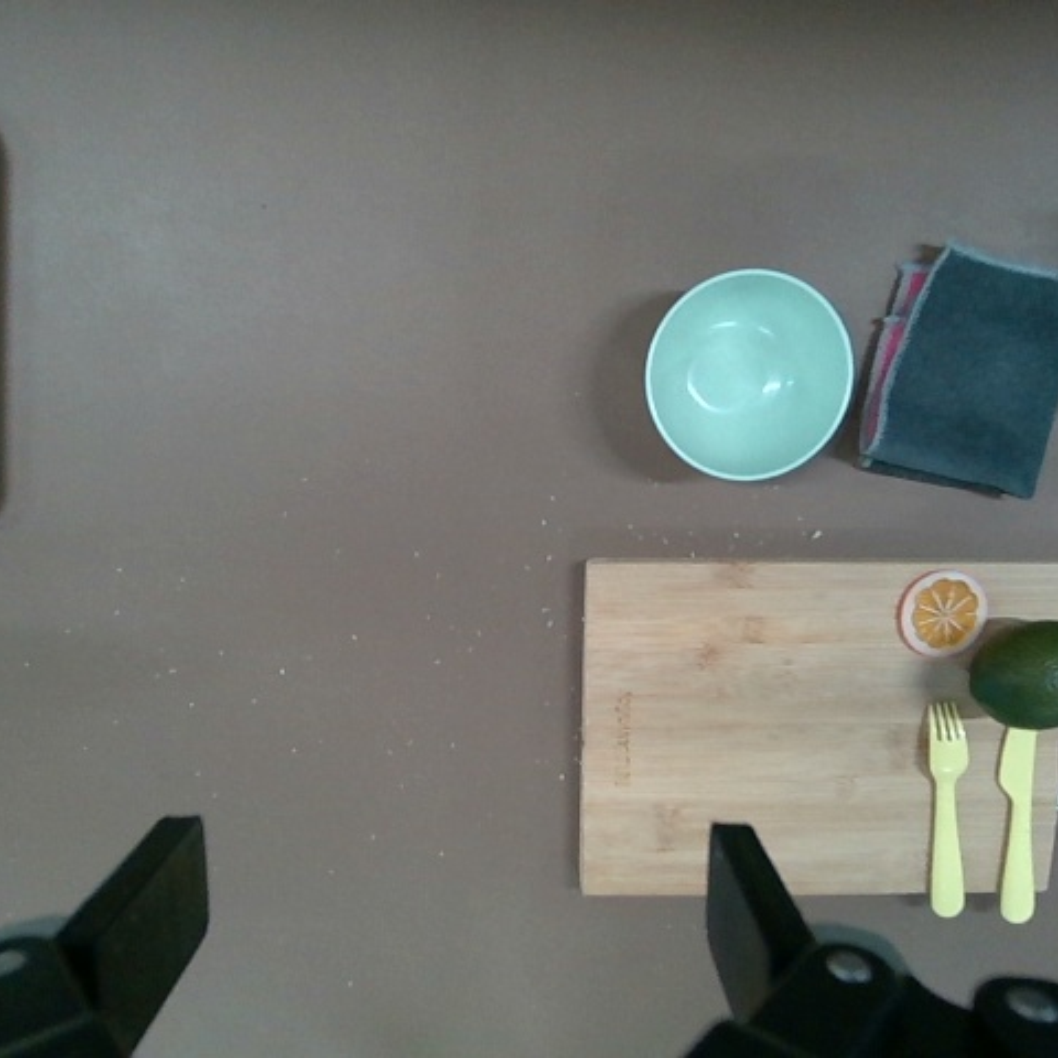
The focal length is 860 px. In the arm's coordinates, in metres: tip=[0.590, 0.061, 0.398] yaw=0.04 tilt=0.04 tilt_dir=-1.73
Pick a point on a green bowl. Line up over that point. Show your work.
Green bowl: pixel (748, 384)
Going straight down, the gripper lands at: (503, 529)
Gap right in the picture ~ 0.152 m
Gap up in the picture ~ 0.091 m
Picture right, in the arm's axes = (cos(yaw), sin(yaw)) = (cos(0.04), sin(0.04)) = (0.999, 0.040)
Picture up, in the arm's axes = (-sin(yaw), cos(yaw)) = (-0.040, 0.999)
Move = gap right * picture right + gap up * picture up = 0.152 * (0.999, 0.040) + 0.091 * (-0.040, 0.999) = (0.148, 0.097) m
Target = tip + move = (0.590, 0.061) + (0.148, 0.097) = (0.738, 0.158) m
Length of the move = sqrt(0.148**2 + 0.097**2) = 0.177 m
Lined up before moving (within 0.02 m)? 0.177 >= 0.02, so no
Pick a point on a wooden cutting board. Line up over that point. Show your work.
Wooden cutting board: pixel (759, 695)
Going straight down, the gripper lands at: (503, 529)
Gap right in the picture ~ 0.167 m
Gap up in the picture ~ -0.111 m
Picture right, in the arm's axes = (cos(yaw), sin(yaw)) = (cos(0.04), sin(0.04)) = (0.999, 0.040)
Picture up, in the arm's axes = (-sin(yaw), cos(yaw)) = (-0.040, 0.999)
Move = gap right * picture right + gap up * picture up = 0.167 * (0.999, 0.040) + (-0.111) * (-0.040, 0.999) = (0.171, -0.104) m
Target = tip + move = (0.590, 0.061) + (0.171, -0.104) = (0.761, -0.043) m
Length of the move = sqrt(0.171**2 + (-0.104)**2) = 0.200 m
Lined up before moving (within 0.02 m)? 0.200 >= 0.02, so no
